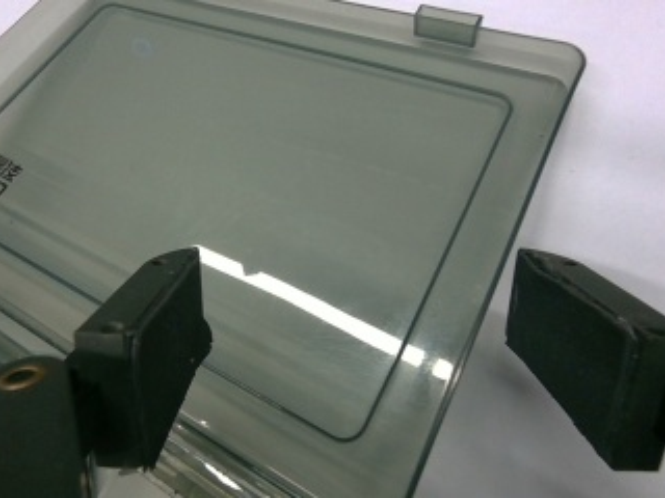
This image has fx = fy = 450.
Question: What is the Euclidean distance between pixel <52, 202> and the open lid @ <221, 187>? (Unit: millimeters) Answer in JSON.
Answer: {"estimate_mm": 66}

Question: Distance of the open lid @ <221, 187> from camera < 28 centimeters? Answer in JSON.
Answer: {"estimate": true}

